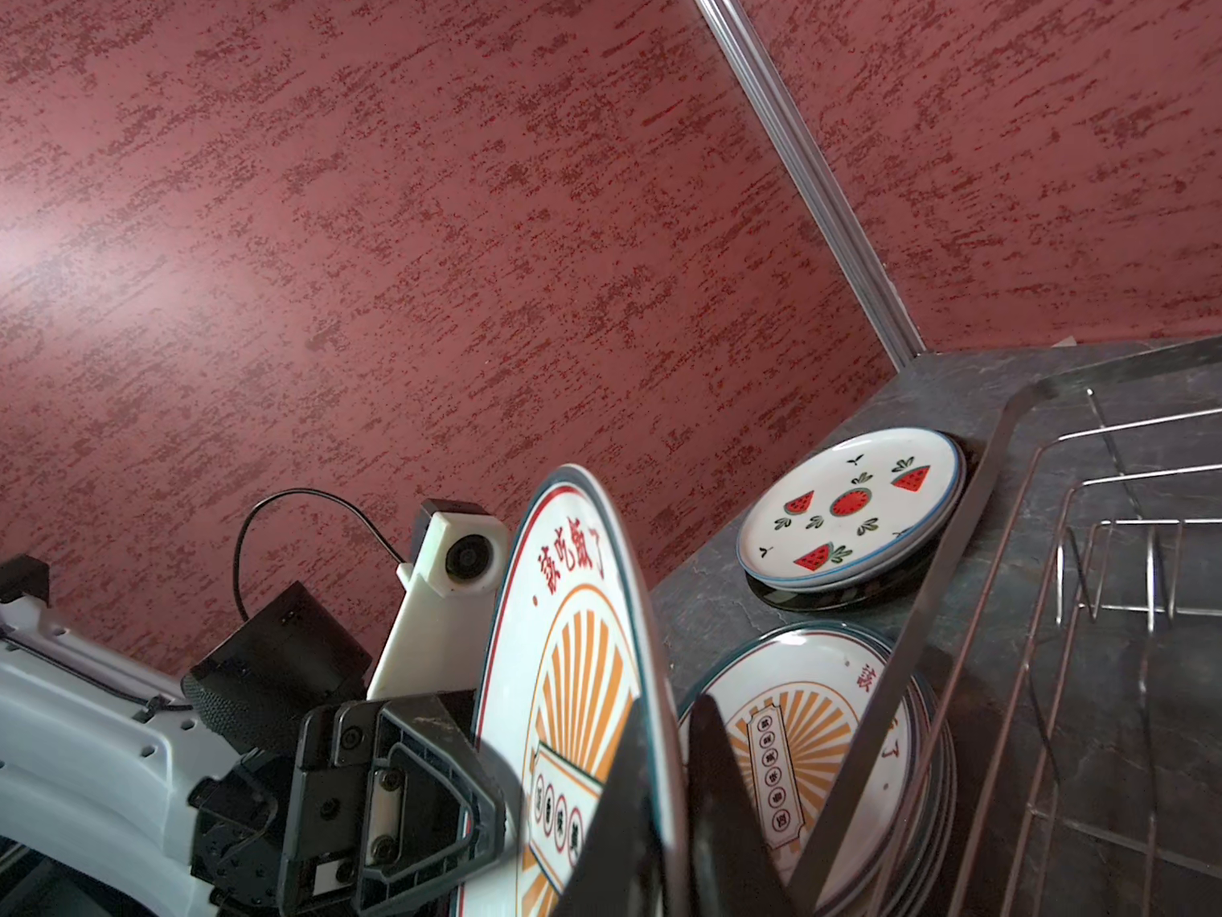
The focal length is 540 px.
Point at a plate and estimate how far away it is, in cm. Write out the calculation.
Position in the image: (860, 503)
Edges: (740, 562), (962, 457)
Size in the image = √((962 - 740)² + (562 - 457)²) = 246 px
Real size ≈ 20.4 cm
Distance from the camera = focal length × real size / size in the image = 540 × 20.4 / 246 = 44.8 cm
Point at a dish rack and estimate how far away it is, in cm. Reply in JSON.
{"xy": [1192, 704], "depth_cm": 24.6}
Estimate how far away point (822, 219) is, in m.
0.750
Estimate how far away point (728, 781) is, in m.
0.072
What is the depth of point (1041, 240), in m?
0.534
